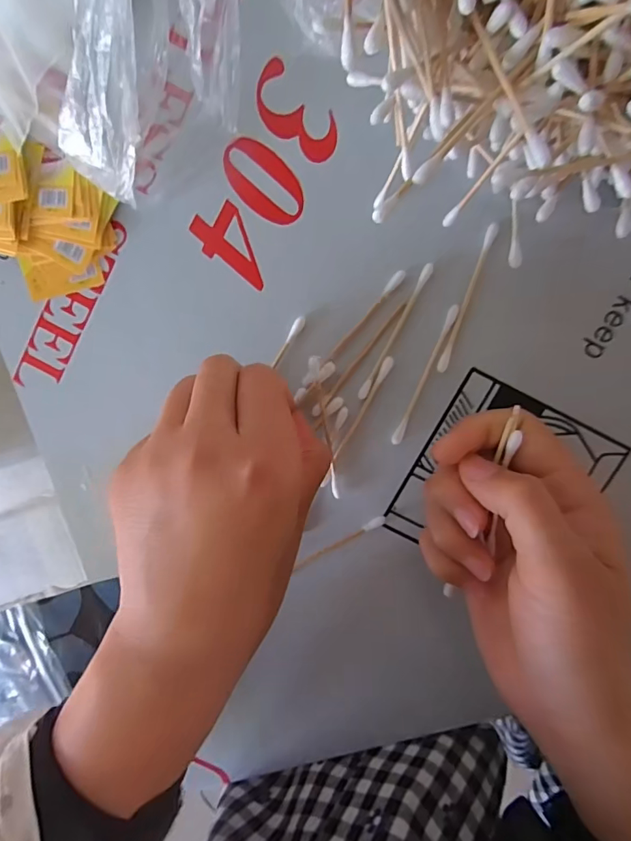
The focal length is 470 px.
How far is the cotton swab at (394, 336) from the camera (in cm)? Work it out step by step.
Endpoints: (431, 263), (361, 399)
Physical span ≈ 7.4 cm
Apparent span = √((431 − 361)² + (399 − 263)²) = 153 px
Depth = focal length × physical span / apparent span = 470 × 7.4 / 153 = 22.7 cm
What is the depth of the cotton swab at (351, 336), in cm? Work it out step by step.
Endpoints: (405, 277), (301, 383)
Physical span ≈ 7.2 cm
Apparent span = √((405 − 301)² + (383 − 277)²) = 148 px
Depth = focal length × physical span / apparent span = 470 × 7.2 / 148 = 22.9 cm
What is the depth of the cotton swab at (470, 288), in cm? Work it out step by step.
Endpoints: (495, 222), (439, 373)
Physical span ≈ 7.6 cm
Apparent span = √((495 − 439)² + (373 − 222)²) = 161 px
Depth = focal length × physical span / apparent span = 470 × 7.6 / 161 = 22.2 cm
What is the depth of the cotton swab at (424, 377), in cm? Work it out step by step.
Endpoints: (457, 304), (394, 445)
Physical span ≈ 7.5 cm
Apparent span = √((457 − 394)² + (445 − 304)²) = 154 px
Depth = focal length × physical span / apparent span = 470 × 7.5 / 154 = 22.9 cm
